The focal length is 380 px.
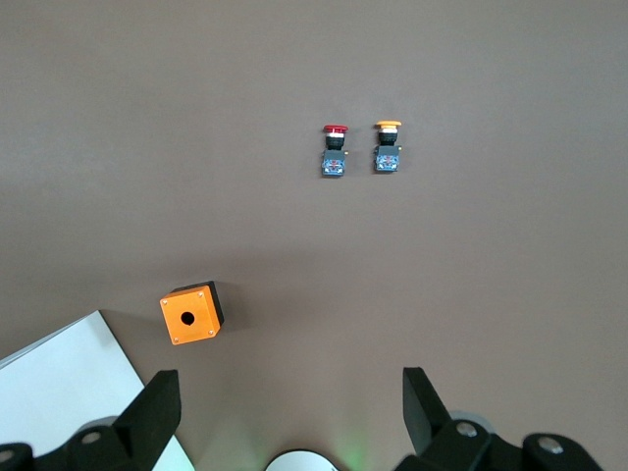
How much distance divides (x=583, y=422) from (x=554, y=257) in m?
0.319

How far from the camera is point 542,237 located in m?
0.637

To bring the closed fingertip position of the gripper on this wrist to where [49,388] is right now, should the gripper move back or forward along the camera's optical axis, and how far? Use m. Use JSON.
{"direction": "forward", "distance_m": 0.325}

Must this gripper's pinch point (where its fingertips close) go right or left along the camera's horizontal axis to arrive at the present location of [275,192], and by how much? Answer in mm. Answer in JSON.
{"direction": "left", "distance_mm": 57}

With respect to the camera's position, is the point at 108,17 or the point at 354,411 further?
the point at 354,411

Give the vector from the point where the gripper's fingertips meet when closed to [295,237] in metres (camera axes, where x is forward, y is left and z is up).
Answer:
(0.476, 0.023, 0.058)

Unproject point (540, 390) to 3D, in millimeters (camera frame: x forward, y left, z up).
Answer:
(679, -405, -277)

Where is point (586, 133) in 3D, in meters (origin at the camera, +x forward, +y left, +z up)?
(0.610, -0.438, 0.167)

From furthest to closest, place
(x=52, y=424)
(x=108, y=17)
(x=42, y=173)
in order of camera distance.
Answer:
1. (x=42, y=173)
2. (x=108, y=17)
3. (x=52, y=424)

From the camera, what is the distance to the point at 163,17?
587 mm

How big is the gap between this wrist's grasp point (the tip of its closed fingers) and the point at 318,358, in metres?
0.532

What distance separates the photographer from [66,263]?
648 mm

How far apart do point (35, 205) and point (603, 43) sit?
37.62 inches

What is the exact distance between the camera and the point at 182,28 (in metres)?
0.589

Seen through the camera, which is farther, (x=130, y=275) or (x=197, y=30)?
(x=130, y=275)

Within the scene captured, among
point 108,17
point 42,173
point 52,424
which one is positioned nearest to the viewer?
point 52,424

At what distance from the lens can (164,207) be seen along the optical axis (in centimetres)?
63.3

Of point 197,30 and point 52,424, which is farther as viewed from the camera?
point 197,30

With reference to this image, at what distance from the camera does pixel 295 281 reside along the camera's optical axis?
65.1 cm

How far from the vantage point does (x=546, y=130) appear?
2.000ft

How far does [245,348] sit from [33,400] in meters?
0.305

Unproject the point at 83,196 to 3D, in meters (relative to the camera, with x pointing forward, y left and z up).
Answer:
(0.631, 0.389, 0.068)

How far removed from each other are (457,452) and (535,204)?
63.6cm

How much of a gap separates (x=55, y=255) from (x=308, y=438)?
0.552 m

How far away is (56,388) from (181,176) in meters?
0.348

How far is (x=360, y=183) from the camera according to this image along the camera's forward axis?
2.053ft

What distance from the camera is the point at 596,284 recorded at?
64.9 cm
